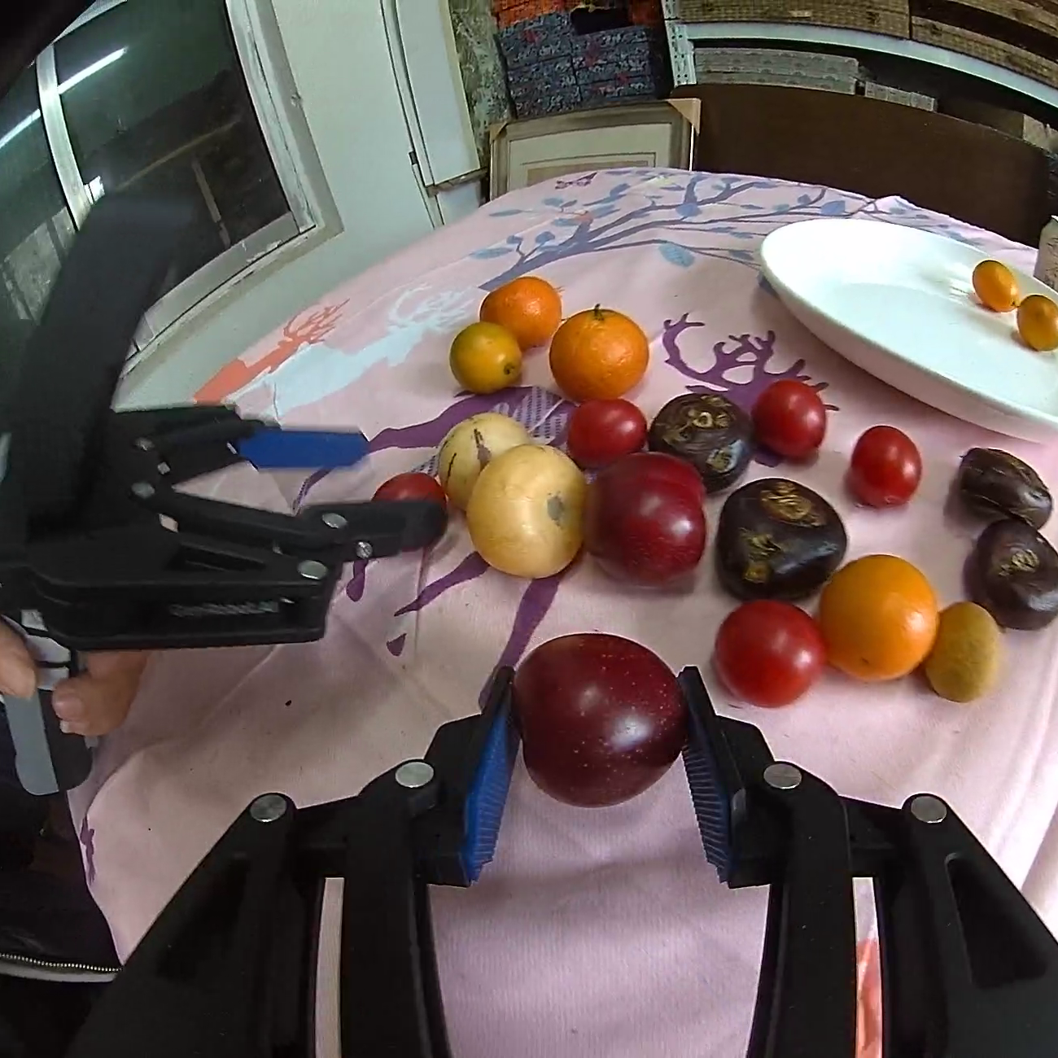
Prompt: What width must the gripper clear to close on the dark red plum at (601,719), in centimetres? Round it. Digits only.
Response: 4

